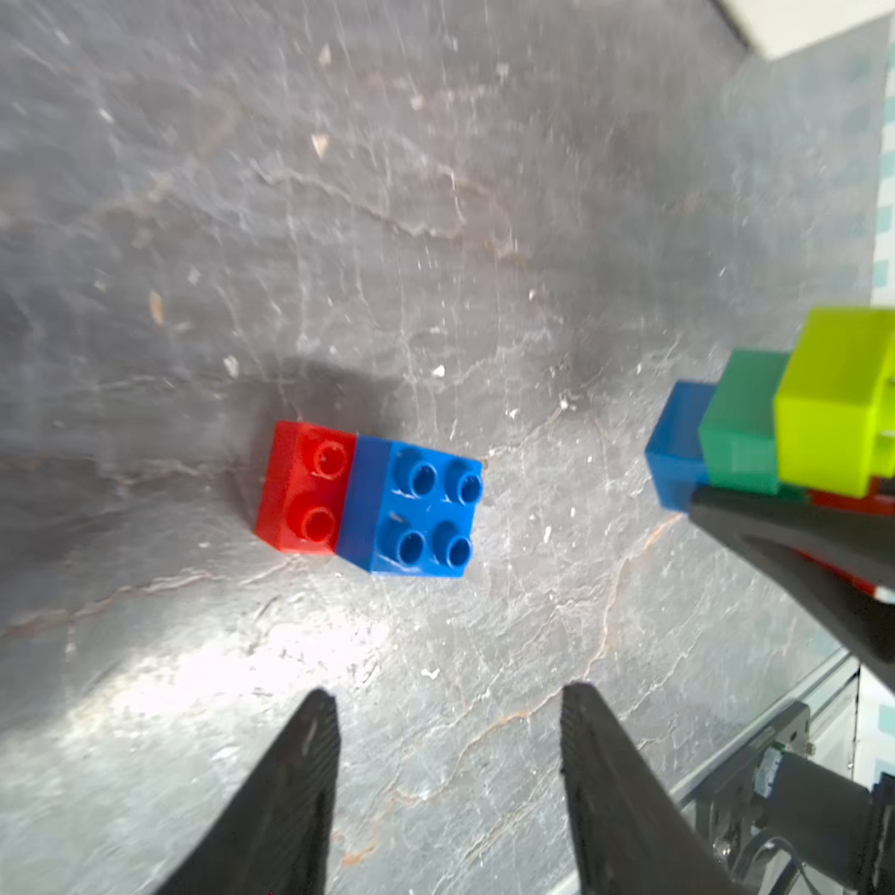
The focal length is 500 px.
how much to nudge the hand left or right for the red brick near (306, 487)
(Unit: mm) 36 mm left
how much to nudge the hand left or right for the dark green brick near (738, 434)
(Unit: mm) 82 mm right
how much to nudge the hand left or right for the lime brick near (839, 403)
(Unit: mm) 91 mm right
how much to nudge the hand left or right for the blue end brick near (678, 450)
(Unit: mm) 76 mm right
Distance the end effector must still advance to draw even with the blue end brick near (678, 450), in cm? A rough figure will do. Around 8 cm
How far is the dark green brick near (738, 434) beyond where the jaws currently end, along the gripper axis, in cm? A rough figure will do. Around 6 cm
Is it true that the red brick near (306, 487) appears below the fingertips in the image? No
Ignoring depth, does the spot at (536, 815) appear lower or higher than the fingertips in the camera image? Lower
